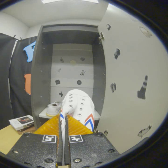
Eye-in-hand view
(1) Distance of the shoe cabinet near column 39, row 77 relative to pixel column 104, row 81?
(a) 41.9 inches
(b) 8.1 inches
(c) 14.0 inches
(d) 24.2 inches
Solution: (c) 14.0 inches
(2) Find the distance between the white shoe near column 52, row 108 and pixel column 47, row 100.
(a) 41.8 inches
(b) 22.3 inches
(c) 11.9 inches
(d) 6.3 inches
Solution: (d) 6.3 inches
(3) Estimate depth: the white shoe near column 52, row 108.
(a) 18.6 inches
(b) 26.6 inches
(c) 13.0 inches
(d) 38.1 inches
Solution: (c) 13.0 inches
(4) Tell me the distance from the camera to pixel column 87, row 37.
(a) 13.5 inches
(b) 18.9 inches
Solution: (b) 18.9 inches
(5) What's the length of the vector from pixel column 87, row 37 to pixel column 101, row 82?
(a) 6.7 inches
(b) 10.2 inches
(c) 15.6 inches
(d) 4.3 inches
Solution: (c) 15.6 inches
(6) What distance separates pixel column 51, row 78 from pixel column 118, row 105?
(a) 29.8 inches
(b) 9.6 inches
(c) 20.4 inches
(d) 14.0 inches
Solution: (c) 20.4 inches
(7) Say whether pixel column 104, row 52 sits closer to the lens than pixel column 47, row 100 does.
(a) No
(b) Yes
Solution: (b) Yes
(8) How far off is the shoe cabinet near column 39, row 77 from whoever took this picture?
(a) 8.4 inches
(b) 13.9 inches
Solution: (b) 13.9 inches
